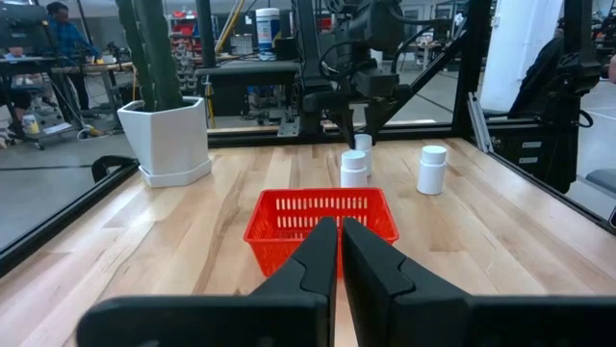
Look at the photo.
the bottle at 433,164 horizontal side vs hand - Right.
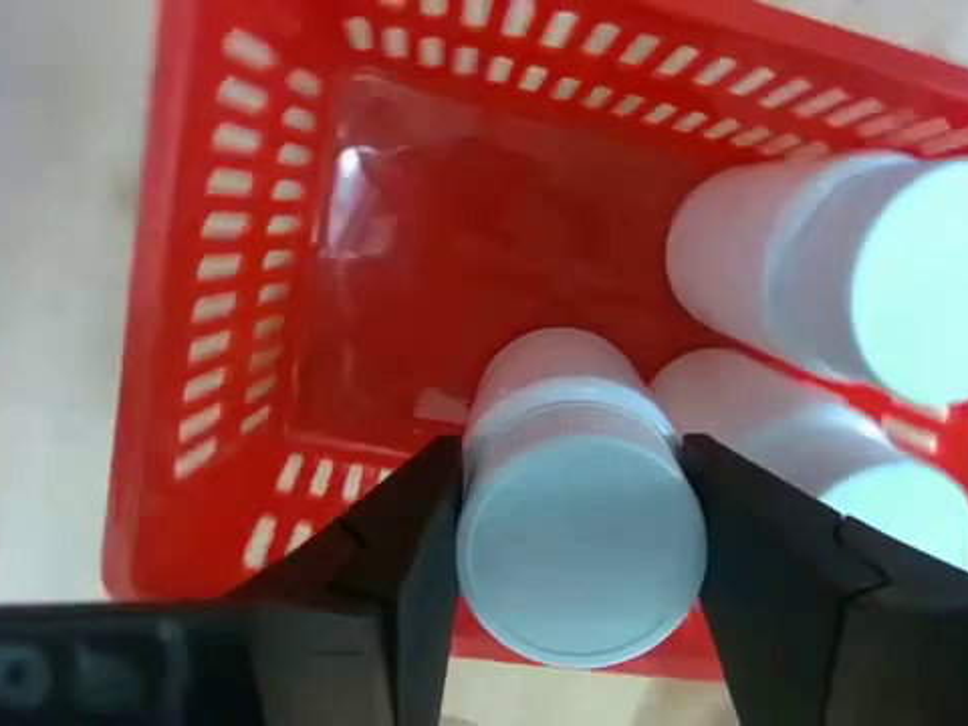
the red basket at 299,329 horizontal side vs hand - Left.
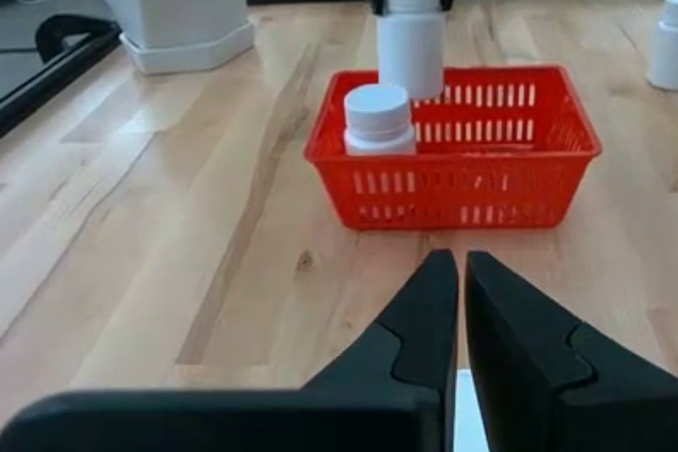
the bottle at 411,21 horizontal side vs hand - Left.
